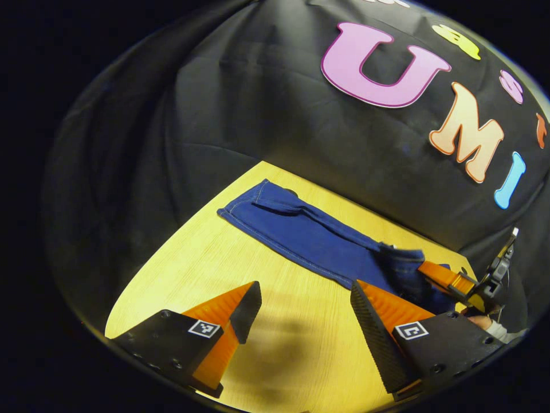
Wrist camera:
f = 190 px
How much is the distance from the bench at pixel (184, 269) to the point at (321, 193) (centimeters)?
approx 44.4 centimeters
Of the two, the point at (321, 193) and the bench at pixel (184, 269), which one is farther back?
I think the point at (321, 193).
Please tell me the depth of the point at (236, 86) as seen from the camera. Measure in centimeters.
About 44.1 centimeters.
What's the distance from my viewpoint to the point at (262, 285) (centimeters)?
I'd say 25.1 centimeters.
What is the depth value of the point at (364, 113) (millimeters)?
Looks like 377 millimeters.
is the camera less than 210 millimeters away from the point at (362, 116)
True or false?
False.
